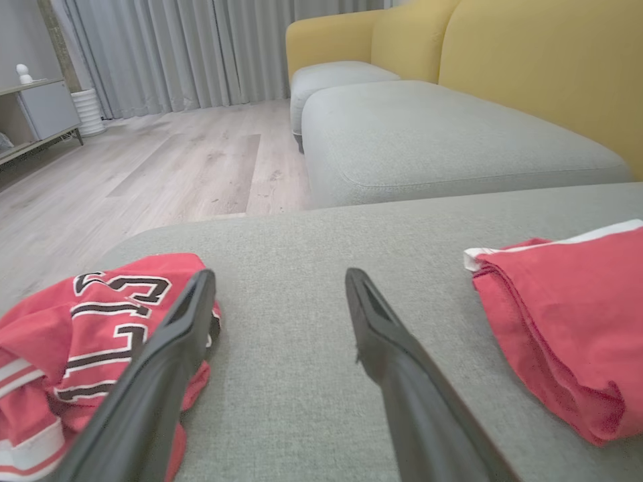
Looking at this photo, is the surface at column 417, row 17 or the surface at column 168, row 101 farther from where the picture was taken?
The surface at column 168, row 101.
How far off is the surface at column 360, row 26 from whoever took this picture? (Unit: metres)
About 2.55 m.
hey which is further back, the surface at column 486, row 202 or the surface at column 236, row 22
My answer is the surface at column 236, row 22.
